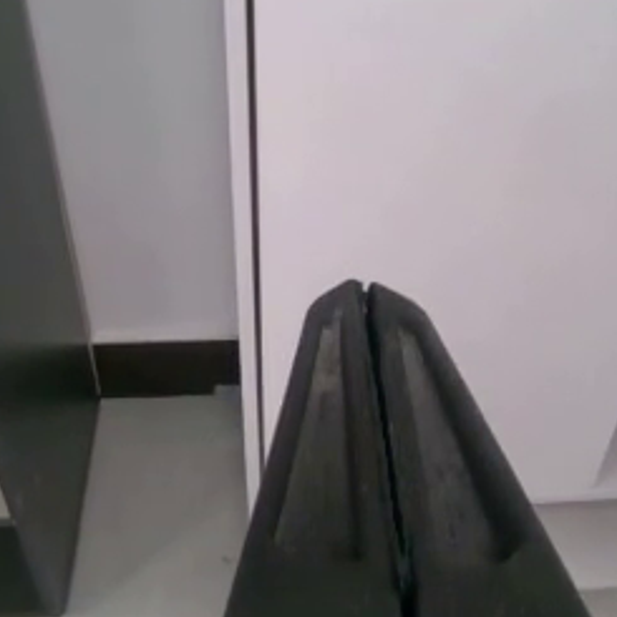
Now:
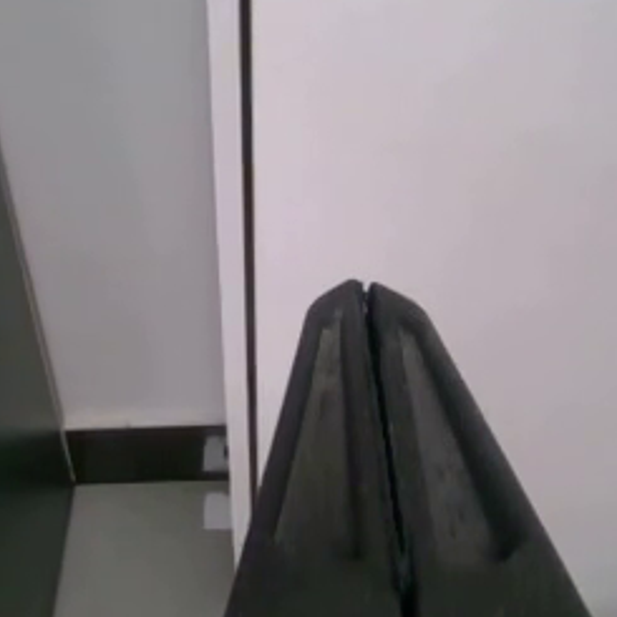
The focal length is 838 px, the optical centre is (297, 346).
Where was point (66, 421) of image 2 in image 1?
[94, 336]
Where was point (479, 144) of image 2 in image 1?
[421, 15]
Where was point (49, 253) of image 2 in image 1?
[80, 178]
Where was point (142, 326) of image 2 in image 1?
[161, 247]
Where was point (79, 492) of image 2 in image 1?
[104, 405]
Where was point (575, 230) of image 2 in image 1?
[501, 88]
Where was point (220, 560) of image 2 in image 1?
[231, 461]
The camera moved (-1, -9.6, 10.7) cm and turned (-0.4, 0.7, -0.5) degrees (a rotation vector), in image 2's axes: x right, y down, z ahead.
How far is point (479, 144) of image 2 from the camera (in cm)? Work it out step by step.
Match in image 1: (421, 15)
Lens distortion: small
With the camera's turn undone = (421, 15) rotated by (0.4, -0.7, 0.5) degrees = (414, 10)
Shift in y = 10 - 144 = -134 px
Pixels from centre = 10 - 346 = -336 px
Depth = (focal length · move down - pixels from centre · move ahead) / shift = (838 · (-9.6) - (-336) · 10.7) / (-134) = (-8044.8 - (-3595.2)) / (-134) = -4449.6 / (-134) = 33.2 cm
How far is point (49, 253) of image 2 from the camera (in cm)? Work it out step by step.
Match in image 1: (80, 178)
Lens distortion: small
With the camera's turn undone = (80, 178) rotated by (0.4, -0.7, 0.5) degrees = (70, 169)
Shift in y = 169 - 253 = -84 px
Pixels from centre = 169 - 346 = -177 px
Depth = (focal length · move down - pixels from centre · move ahead) / shift = (838 · (-9.6) - (-177) · 10.7) / (-84) = (-8044.8 - (-1893.9)) / (-84) = -6150.9 / (-84) = 73.2 cm
